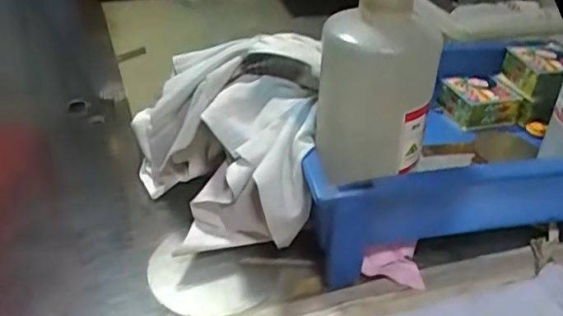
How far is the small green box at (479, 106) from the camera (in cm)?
52.7
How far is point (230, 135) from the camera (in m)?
0.372
